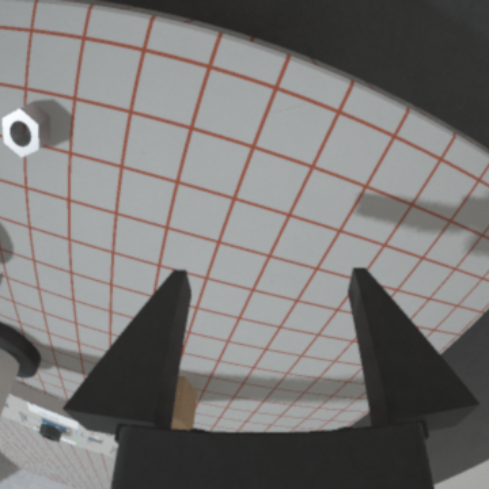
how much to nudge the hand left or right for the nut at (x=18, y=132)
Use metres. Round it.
Left 0.14 m
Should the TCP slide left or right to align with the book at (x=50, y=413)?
Left
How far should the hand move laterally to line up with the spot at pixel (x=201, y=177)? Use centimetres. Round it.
Left 4 cm
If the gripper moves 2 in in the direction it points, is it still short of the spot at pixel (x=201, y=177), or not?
Yes
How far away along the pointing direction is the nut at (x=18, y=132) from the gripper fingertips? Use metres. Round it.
~0.07 m
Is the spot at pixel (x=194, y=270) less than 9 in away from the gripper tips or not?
Yes
